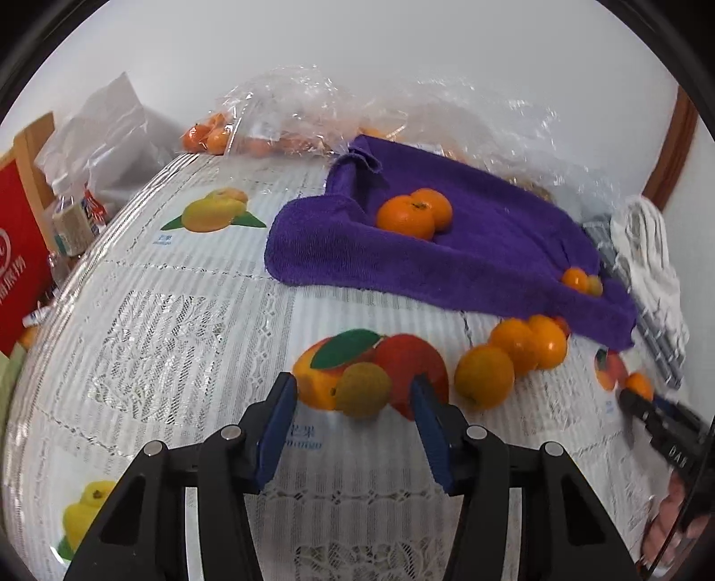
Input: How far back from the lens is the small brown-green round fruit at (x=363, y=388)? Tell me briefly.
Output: About 11.4 cm.
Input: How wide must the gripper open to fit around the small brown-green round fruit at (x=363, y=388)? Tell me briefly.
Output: About 2.4 cm across.
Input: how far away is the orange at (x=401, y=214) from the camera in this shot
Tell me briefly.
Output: Its depth is about 17.4 cm.
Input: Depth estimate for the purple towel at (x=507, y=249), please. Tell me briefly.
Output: That's 23.8 cm.
